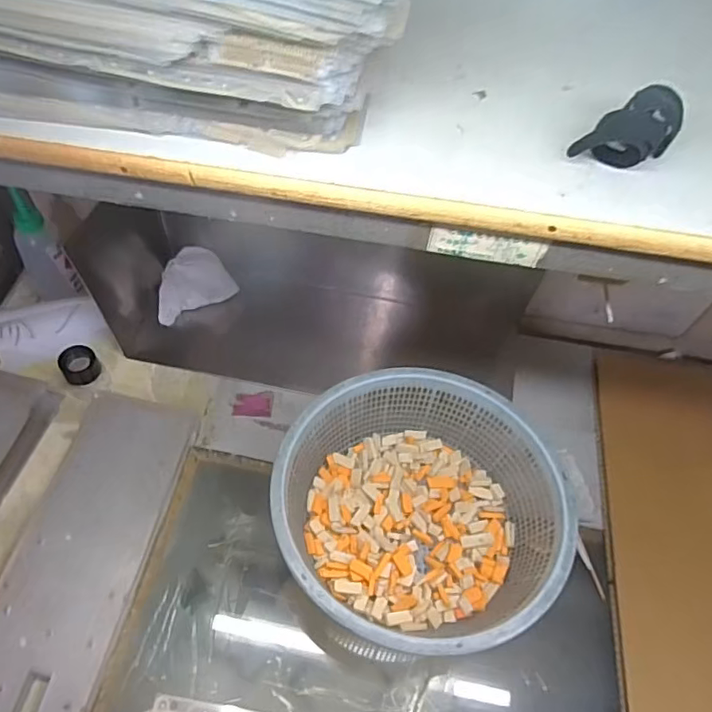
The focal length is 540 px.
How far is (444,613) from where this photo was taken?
469 millimetres

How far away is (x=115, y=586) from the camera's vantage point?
0.453 m

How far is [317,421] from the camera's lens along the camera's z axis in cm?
50.7

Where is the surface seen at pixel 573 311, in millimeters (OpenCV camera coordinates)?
(253, -45, 680)

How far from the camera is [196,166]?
28.8cm

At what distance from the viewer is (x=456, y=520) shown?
52.5 cm

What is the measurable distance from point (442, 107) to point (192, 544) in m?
0.423

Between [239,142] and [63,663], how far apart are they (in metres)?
0.427

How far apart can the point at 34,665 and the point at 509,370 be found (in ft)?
1.867

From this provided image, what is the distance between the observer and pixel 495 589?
0.485m

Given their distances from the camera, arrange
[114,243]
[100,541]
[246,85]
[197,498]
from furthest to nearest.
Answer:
[114,243] > [197,498] > [100,541] > [246,85]

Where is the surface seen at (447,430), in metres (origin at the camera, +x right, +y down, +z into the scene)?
(0.093, 0.083, 0.572)

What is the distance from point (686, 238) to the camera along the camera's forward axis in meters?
0.286

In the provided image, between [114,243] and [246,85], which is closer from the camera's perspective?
[246,85]

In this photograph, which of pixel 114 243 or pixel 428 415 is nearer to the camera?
pixel 428 415

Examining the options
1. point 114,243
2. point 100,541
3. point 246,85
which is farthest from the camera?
point 114,243

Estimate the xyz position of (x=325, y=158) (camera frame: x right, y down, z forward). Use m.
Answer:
(-0.018, -0.099, 0.298)

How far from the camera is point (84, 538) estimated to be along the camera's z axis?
472 millimetres

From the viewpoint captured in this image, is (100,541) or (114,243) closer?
(100,541)

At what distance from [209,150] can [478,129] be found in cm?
14.7

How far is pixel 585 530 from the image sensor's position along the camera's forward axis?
54.2cm

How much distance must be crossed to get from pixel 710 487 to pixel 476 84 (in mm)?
472

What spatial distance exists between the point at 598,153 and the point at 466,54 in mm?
118
